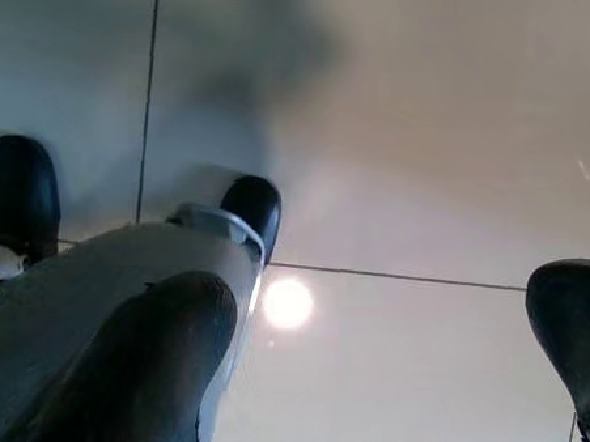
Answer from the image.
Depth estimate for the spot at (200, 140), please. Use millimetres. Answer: Roughly 599 mm.
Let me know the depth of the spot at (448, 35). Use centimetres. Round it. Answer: Roughly 59 cm.
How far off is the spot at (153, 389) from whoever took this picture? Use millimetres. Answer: Roughly 73 mm.
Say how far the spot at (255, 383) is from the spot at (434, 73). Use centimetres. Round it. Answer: Roughly 43 cm.
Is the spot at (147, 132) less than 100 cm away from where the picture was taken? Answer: Yes.
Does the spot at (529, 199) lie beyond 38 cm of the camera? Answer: Yes.
